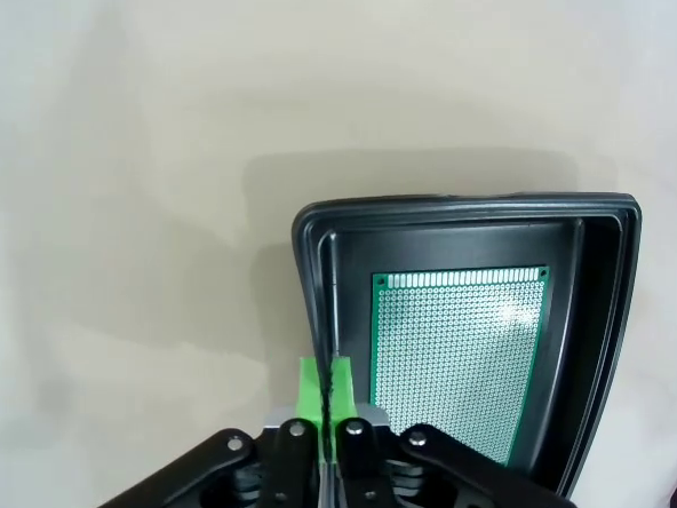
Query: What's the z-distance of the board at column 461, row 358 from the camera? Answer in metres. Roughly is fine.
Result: 0.18 m
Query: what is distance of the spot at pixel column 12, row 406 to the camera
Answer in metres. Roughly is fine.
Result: 0.17 m
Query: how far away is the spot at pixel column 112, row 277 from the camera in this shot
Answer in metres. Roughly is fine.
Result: 0.16 m
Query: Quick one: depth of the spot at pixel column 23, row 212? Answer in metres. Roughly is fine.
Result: 0.14 m
